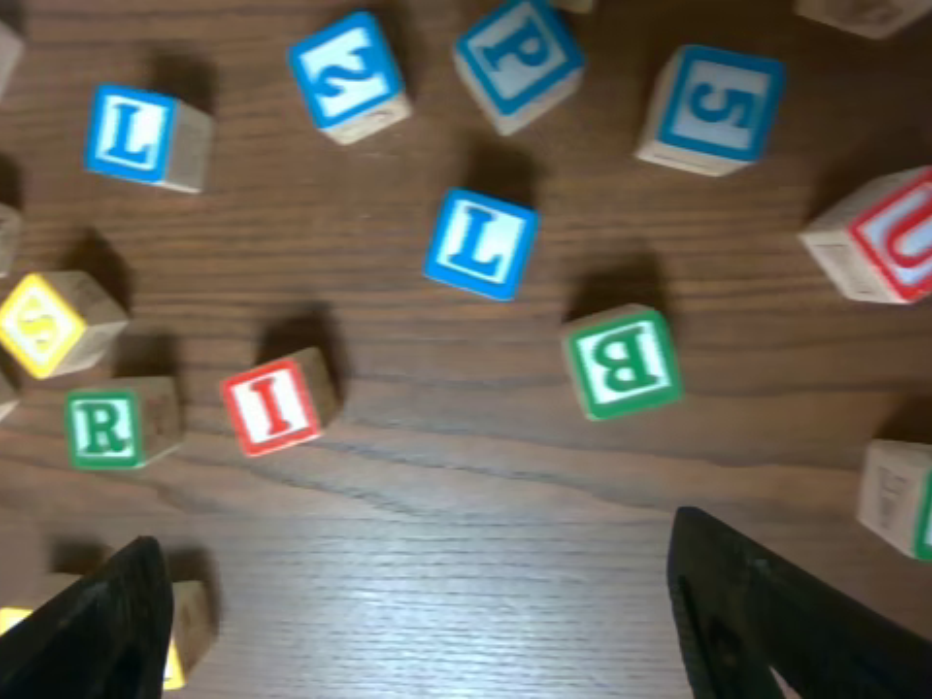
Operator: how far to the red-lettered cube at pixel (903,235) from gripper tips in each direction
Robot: 14.8cm to the right; 2.5cm up; 11.0cm forward
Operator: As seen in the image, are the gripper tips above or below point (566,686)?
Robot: above
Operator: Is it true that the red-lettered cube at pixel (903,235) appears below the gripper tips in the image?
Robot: no
